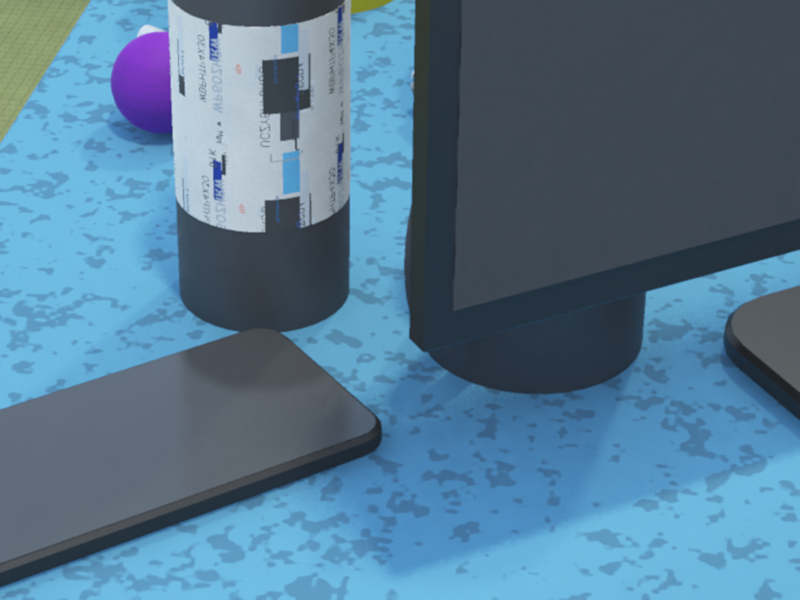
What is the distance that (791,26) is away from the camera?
0.67m

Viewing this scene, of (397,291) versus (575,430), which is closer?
(575,430)

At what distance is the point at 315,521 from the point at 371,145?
0.811 ft

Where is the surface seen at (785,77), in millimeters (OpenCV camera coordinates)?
(107, -62, 682)

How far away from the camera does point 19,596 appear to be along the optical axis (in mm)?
715

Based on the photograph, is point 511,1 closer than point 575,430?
Yes

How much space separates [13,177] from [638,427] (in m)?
0.28

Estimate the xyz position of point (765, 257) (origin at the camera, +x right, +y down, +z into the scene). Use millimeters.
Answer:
(106, -12, 713)

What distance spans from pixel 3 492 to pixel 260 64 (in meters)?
0.16

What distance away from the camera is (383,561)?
0.73m

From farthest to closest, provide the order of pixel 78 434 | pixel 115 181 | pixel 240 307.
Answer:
pixel 115 181 > pixel 240 307 > pixel 78 434

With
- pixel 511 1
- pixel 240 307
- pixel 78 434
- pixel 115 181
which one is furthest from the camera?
pixel 115 181

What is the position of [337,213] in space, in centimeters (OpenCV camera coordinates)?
(-2.1, -2.9, 83.3)

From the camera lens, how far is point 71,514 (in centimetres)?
73.6

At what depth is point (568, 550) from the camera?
29.04 inches

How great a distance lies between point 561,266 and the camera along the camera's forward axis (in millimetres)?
676

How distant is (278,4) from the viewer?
77.8 cm

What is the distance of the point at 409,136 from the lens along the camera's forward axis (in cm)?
96.7

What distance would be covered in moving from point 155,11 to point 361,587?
41.3 centimetres

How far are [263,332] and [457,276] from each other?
17.8 cm

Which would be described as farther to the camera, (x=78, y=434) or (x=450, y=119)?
(x=78, y=434)

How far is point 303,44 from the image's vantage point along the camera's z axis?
2.586 ft

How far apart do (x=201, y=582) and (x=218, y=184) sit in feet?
0.50
